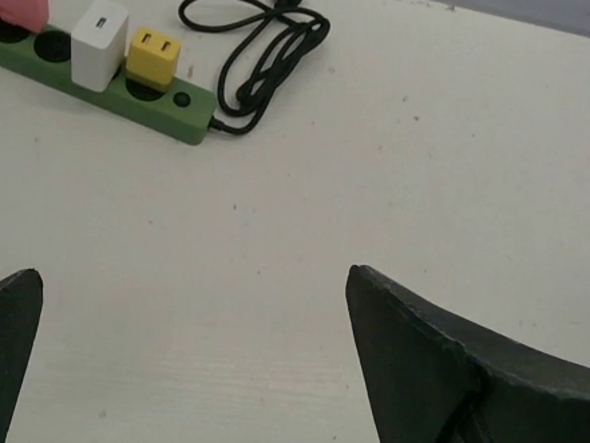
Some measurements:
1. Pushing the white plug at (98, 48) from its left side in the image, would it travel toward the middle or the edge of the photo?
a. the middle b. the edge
a
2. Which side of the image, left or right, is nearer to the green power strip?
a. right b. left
b
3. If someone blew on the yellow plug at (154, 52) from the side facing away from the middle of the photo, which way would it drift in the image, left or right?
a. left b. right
b
